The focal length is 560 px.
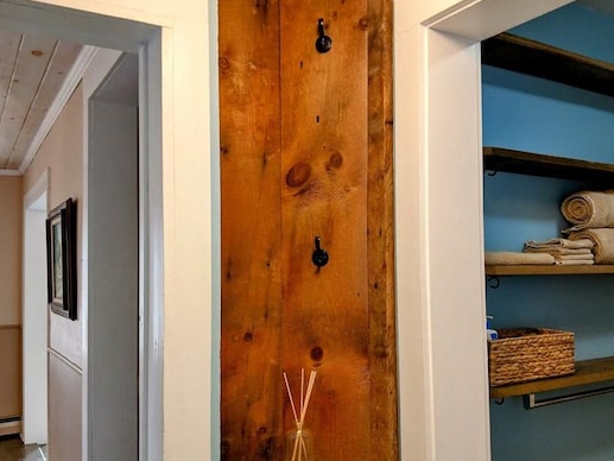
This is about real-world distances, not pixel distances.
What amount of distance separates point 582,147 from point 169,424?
65.0 inches

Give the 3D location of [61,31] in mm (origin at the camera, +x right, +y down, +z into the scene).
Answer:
(-490, -397, 1126)

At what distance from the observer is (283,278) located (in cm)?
133

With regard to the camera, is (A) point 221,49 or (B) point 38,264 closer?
(A) point 221,49

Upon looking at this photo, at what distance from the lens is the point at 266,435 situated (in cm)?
130

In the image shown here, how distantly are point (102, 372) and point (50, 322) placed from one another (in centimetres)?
138

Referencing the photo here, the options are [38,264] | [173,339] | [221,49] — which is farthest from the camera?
[38,264]

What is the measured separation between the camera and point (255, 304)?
130 cm

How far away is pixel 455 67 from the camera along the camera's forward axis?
4.11ft

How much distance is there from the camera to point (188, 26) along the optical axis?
113 centimetres

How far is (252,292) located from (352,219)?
0.95 ft

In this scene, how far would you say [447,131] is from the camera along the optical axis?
124cm

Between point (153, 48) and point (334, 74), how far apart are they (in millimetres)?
415

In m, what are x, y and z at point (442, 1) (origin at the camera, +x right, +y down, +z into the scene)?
(0.28, -0.47, 1.15)

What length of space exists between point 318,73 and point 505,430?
1185 mm

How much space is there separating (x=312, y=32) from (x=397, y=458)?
1008 millimetres

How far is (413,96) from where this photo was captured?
1.23 metres

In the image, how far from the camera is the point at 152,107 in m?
1.16

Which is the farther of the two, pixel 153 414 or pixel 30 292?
pixel 30 292

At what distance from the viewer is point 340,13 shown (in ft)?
4.36

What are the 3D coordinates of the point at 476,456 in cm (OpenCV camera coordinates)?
(38, 51, 123)

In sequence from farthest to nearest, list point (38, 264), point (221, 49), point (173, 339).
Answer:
point (38, 264) → point (221, 49) → point (173, 339)
